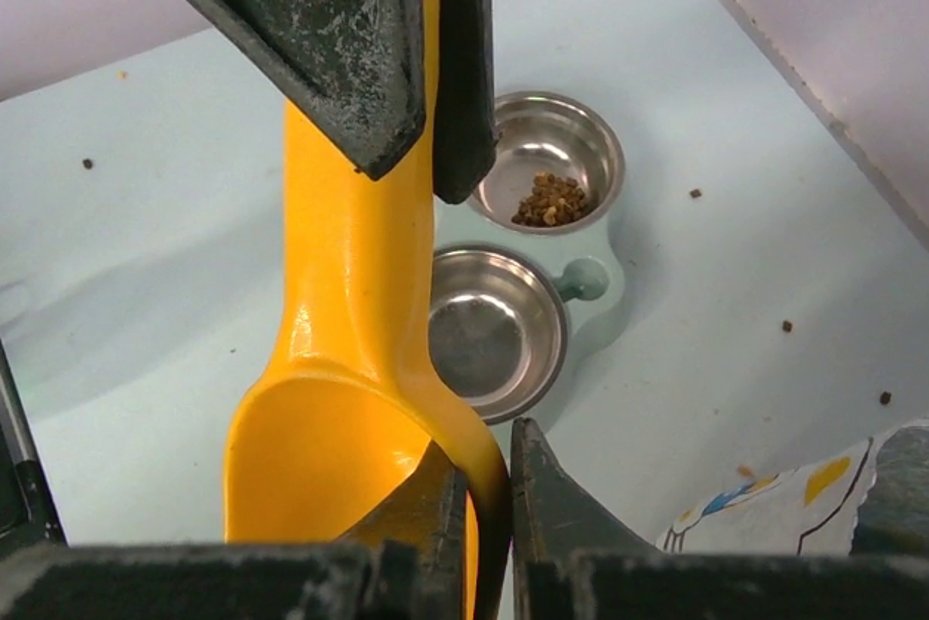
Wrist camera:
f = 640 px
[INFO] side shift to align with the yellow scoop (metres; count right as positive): -0.028
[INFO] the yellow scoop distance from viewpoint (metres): 0.123
